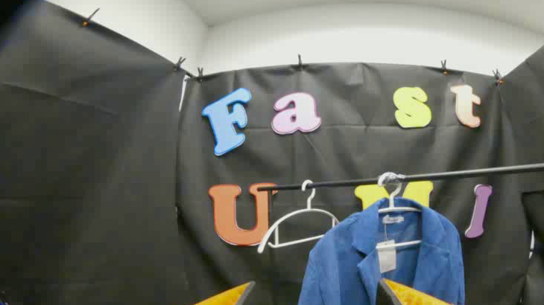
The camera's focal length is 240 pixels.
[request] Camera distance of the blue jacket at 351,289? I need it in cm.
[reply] 38.8 cm
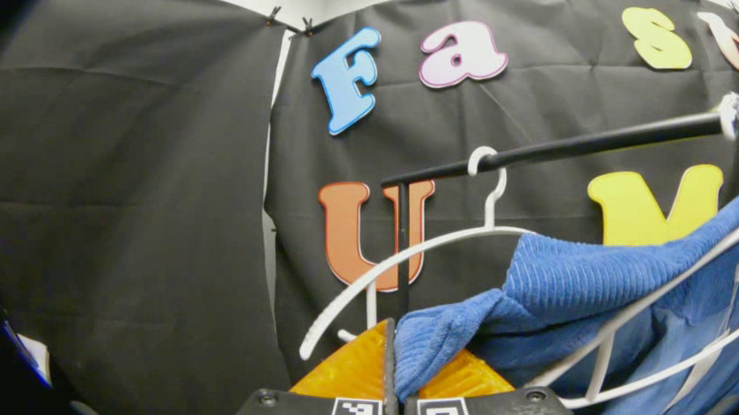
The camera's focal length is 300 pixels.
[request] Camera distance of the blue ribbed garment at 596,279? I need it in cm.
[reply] 9.4 cm
